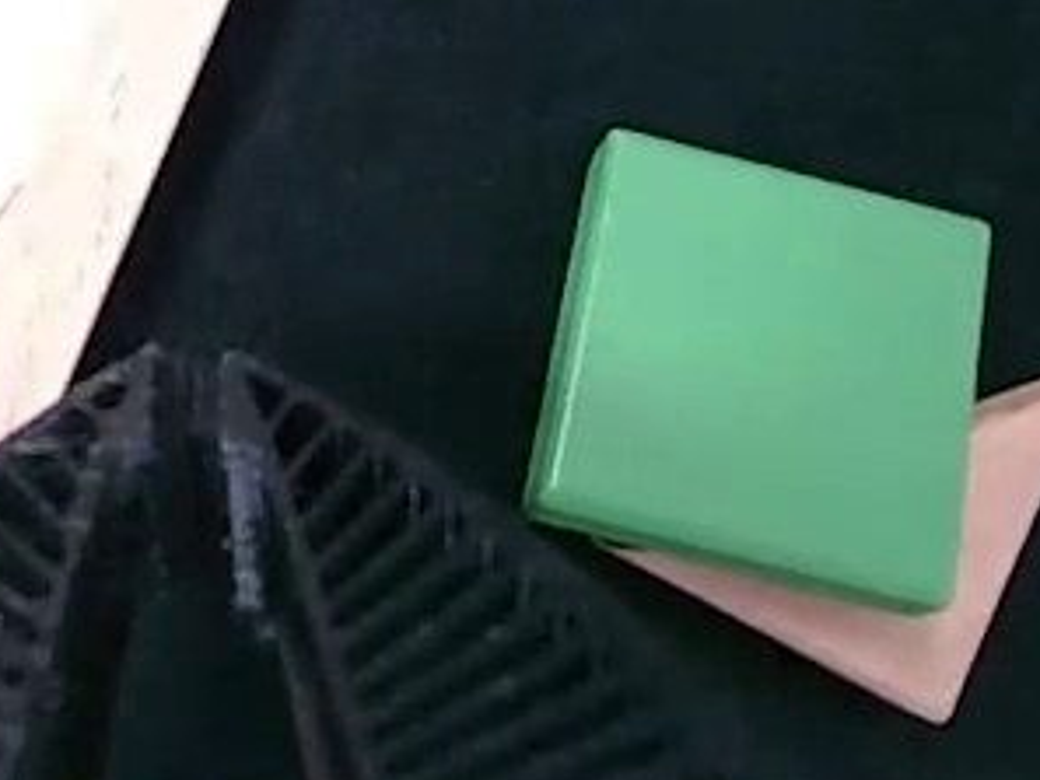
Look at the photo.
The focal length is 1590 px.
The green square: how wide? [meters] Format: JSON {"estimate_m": 0.036}
